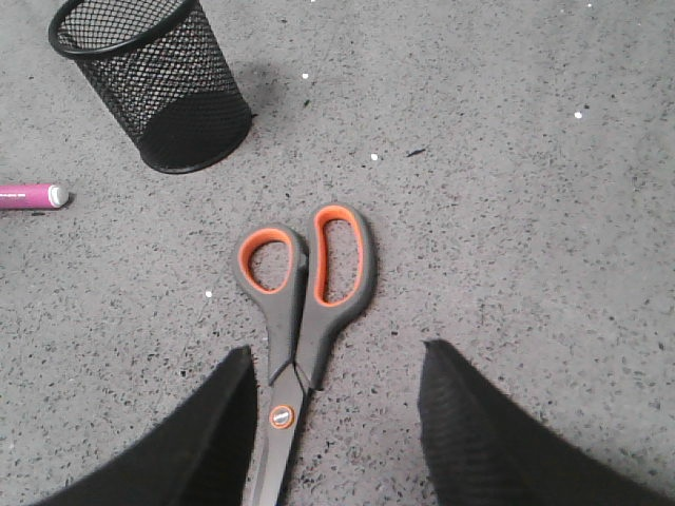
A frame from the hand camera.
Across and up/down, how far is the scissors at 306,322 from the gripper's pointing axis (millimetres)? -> left 16 mm and down 54 mm
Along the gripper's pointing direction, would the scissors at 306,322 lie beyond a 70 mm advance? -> yes
